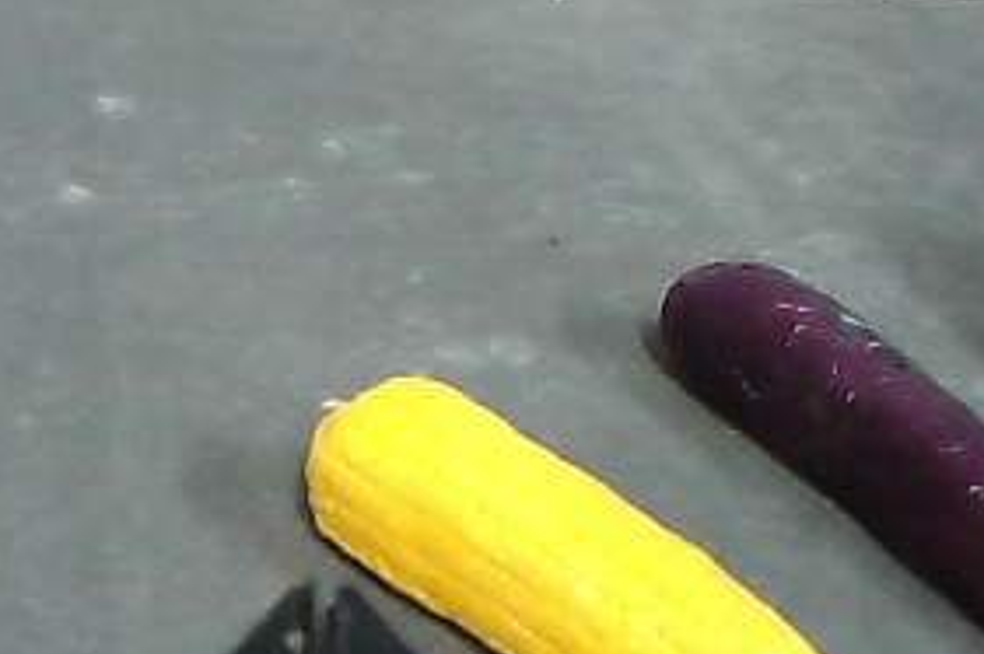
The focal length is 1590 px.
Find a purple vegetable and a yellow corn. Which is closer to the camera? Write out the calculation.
Purple vegetable: at (765, 344), depth ≈ 43.4 cm
Yellow corn: at (428, 491), depth ≈ 35.0 cm
Compare the depths: 35.0 < 43.4
Closer to the camera: yellow corn
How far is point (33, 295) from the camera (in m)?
0.451
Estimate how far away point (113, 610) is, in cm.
34.8
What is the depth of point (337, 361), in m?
0.445
